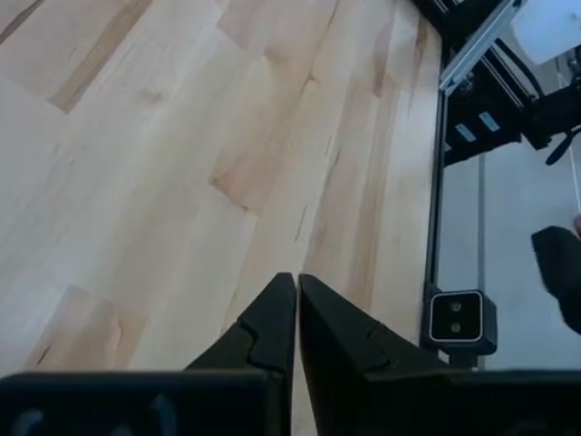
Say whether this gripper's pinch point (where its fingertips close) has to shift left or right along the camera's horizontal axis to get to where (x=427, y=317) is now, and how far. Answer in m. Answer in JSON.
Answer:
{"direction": "right", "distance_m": 0.116}

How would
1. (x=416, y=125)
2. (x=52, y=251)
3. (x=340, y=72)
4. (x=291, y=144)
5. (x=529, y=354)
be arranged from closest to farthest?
(x=52, y=251), (x=291, y=144), (x=340, y=72), (x=416, y=125), (x=529, y=354)

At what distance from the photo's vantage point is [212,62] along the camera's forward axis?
27.7cm

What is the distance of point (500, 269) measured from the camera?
234.5 cm

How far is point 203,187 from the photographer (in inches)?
9.62

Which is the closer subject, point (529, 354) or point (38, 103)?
point (38, 103)

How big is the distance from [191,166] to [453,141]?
0.58 meters

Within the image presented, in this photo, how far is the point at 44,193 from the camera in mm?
182

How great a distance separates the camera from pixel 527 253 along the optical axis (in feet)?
8.63

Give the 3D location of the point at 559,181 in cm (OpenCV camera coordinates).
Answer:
(222.8, -30.6, 342.0)

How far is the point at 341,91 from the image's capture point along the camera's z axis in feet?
1.23

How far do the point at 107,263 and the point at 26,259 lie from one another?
0.04 metres

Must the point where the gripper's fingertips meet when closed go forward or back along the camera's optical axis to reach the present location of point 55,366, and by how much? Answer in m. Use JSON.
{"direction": "forward", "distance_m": 0.057}

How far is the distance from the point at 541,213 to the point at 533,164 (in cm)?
43.3

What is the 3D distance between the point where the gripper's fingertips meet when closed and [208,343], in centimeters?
12.9

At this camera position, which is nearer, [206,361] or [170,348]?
[206,361]

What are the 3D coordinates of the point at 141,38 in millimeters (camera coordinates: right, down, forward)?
(-96, -115, 243)

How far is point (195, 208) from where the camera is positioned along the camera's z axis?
23.6cm

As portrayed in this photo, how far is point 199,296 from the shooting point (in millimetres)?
222

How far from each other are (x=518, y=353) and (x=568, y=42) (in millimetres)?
2900

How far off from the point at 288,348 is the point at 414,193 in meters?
0.37

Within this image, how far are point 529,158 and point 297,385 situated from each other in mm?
3468

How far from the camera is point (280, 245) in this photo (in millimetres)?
273

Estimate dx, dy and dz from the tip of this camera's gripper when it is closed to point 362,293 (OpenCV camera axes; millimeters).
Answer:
(55, 40, 206)

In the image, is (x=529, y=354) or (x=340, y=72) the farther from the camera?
(x=529, y=354)

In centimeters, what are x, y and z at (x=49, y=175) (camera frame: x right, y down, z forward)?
(-12.0, -2.1, 18.6)

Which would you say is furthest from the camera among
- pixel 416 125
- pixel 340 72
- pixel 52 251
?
pixel 416 125
